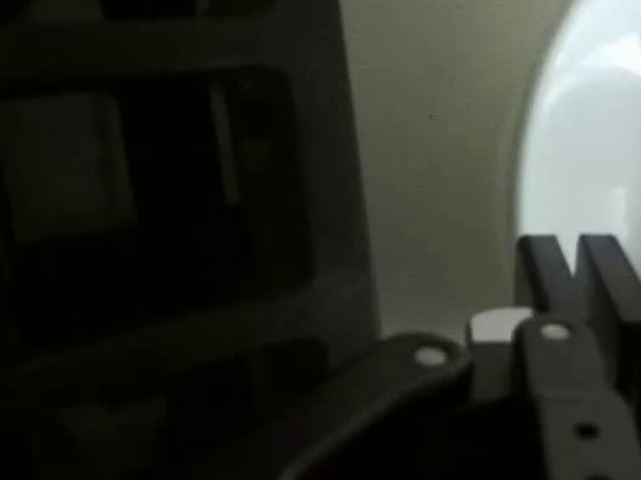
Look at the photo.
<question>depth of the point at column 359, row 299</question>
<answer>The point at column 359, row 299 sits about 17.9 cm away.</answer>
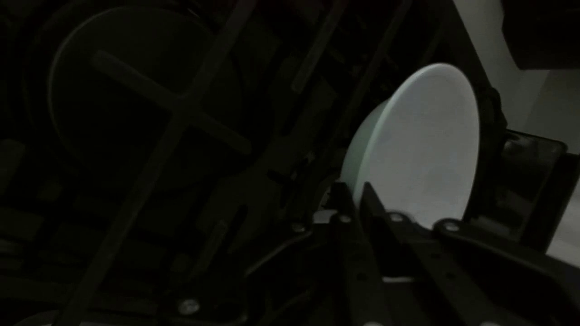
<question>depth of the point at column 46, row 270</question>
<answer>The point at column 46, row 270 sits about 15.3 cm away.</answer>
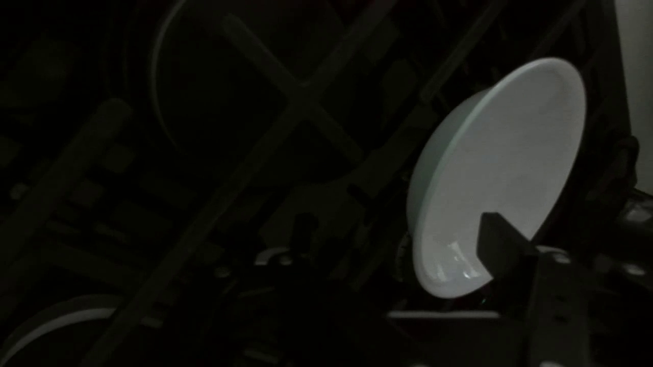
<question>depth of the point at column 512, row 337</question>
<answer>The point at column 512, row 337 sits about 8.8 cm away.</answer>
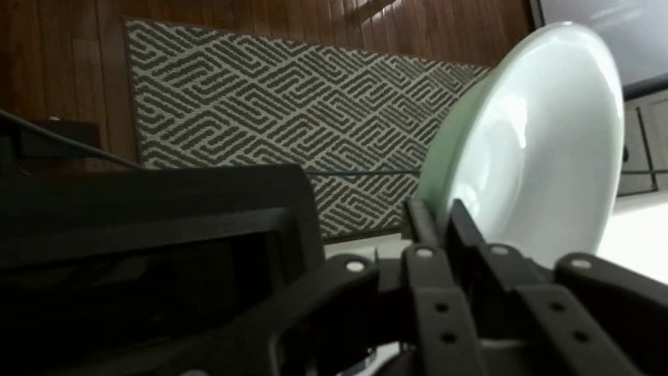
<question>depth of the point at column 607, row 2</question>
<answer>The point at column 607, row 2 sits about 193.7 cm away.</answer>
